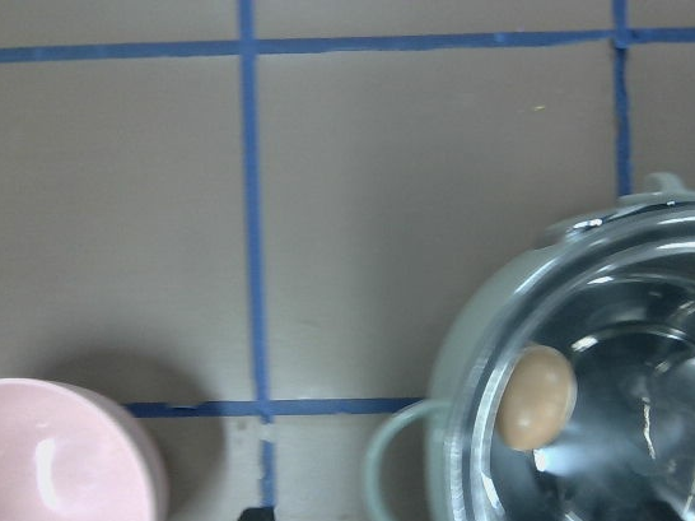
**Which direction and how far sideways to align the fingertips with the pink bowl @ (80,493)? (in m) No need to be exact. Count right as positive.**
-0.23

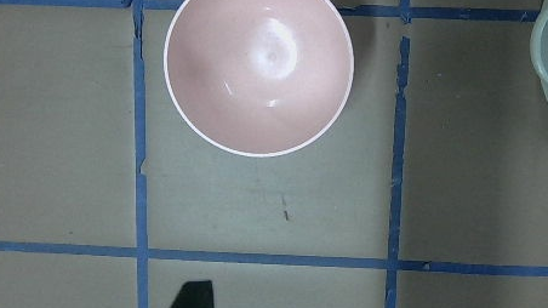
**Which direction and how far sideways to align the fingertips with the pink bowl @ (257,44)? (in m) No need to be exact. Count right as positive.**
-0.08

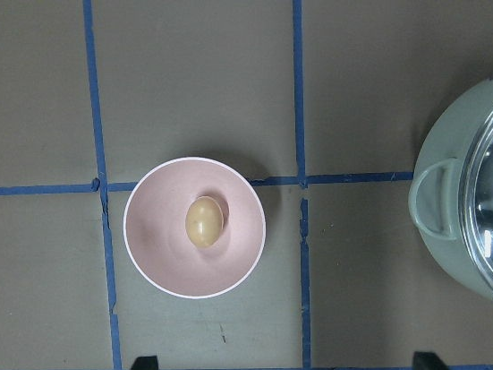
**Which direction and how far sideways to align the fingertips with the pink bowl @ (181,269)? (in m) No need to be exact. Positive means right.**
-0.09

